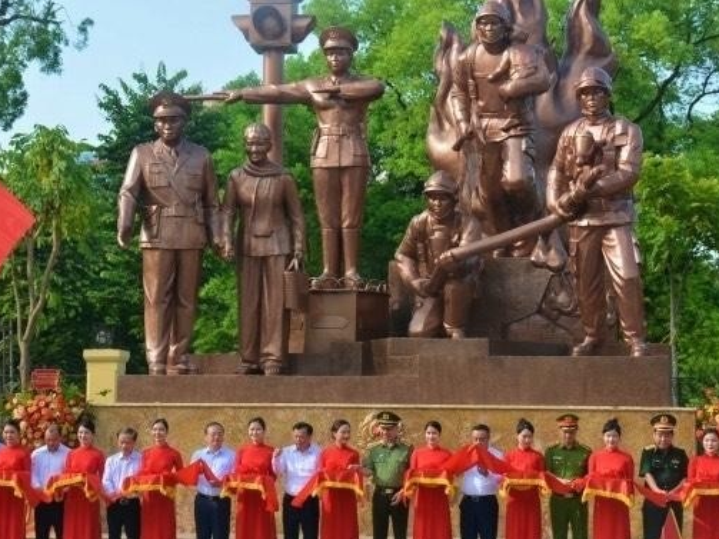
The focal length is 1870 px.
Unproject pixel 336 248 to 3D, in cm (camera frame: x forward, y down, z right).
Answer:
(1548, -18, -19)

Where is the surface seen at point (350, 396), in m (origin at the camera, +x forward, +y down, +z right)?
(14.35, 0.97, -0.07)

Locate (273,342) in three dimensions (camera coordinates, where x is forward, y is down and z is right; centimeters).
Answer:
(1477, 57, -68)

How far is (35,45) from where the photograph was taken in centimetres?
3186

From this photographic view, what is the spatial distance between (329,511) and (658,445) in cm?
230

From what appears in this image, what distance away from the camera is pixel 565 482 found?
12.7 metres

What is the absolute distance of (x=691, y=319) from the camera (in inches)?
1232

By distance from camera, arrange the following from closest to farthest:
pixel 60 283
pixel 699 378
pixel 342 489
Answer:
pixel 342 489
pixel 699 378
pixel 60 283

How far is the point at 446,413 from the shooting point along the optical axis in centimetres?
1389

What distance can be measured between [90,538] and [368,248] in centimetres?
1954

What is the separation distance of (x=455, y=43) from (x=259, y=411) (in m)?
4.35

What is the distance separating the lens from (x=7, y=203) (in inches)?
623

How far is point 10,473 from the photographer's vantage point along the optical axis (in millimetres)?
13208

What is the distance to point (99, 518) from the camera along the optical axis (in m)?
13.2

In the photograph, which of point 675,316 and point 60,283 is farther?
point 60,283

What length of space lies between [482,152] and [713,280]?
16207mm

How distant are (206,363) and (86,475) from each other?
254 centimetres

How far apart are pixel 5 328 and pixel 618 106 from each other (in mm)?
11327

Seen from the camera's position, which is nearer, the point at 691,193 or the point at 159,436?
the point at 159,436

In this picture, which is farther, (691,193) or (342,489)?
(691,193)

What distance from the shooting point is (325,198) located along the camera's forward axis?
610 inches

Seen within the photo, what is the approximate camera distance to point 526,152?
1525cm

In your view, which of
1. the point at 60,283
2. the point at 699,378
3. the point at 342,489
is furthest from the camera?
the point at 60,283
